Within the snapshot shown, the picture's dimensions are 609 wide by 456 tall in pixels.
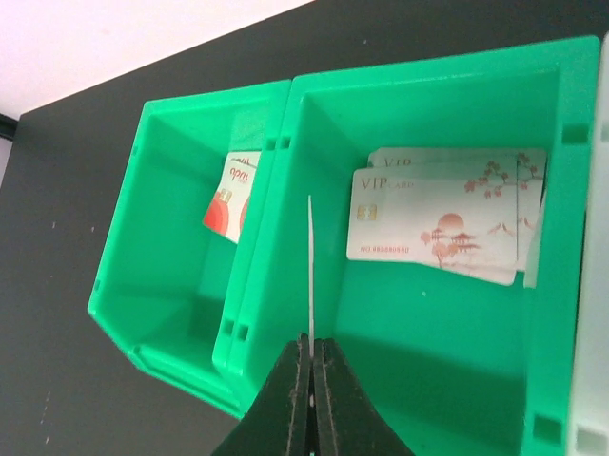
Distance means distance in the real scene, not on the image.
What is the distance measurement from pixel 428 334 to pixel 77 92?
53.1 cm

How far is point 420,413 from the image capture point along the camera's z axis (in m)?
0.188

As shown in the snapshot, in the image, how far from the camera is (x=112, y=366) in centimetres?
32.7

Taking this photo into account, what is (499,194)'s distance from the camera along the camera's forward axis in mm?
184

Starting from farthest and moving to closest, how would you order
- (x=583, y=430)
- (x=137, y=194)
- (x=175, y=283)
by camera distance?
(x=175, y=283)
(x=137, y=194)
(x=583, y=430)

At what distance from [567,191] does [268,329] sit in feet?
0.415

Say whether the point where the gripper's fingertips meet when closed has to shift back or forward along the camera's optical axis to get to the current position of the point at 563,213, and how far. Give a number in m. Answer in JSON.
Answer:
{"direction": "forward", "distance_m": 0.018}

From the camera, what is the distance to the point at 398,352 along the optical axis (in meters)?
0.200

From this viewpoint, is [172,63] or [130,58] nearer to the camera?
[172,63]

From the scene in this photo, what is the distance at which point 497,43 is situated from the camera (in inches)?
8.47

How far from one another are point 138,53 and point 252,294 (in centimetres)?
37.1

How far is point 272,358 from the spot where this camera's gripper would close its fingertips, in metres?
0.086

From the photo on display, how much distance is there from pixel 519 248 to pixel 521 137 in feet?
0.171

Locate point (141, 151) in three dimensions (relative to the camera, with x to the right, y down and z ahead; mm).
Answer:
(-103, -50, 240)

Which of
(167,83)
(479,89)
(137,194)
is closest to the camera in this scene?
(479,89)

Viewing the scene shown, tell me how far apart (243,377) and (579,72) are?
16.9 centimetres

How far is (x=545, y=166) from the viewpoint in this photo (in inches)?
6.93

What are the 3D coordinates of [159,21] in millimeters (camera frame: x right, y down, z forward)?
(-139, -205, 363)

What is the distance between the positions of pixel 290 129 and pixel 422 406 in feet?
0.505

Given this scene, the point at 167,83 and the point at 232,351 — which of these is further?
the point at 167,83

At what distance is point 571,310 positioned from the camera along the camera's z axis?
10.7cm

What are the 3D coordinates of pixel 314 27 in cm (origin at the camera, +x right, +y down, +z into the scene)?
(1.1, -16.4, 29.9)

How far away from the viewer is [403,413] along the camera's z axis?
19.2 cm

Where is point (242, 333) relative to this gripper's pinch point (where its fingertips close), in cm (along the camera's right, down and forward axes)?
(-2.9, 1.3, 6.9)

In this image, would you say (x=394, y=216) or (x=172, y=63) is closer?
(x=394, y=216)

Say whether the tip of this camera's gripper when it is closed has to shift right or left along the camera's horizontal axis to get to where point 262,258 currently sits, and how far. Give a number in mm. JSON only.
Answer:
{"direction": "left", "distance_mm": 20}

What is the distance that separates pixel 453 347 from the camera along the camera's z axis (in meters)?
0.186
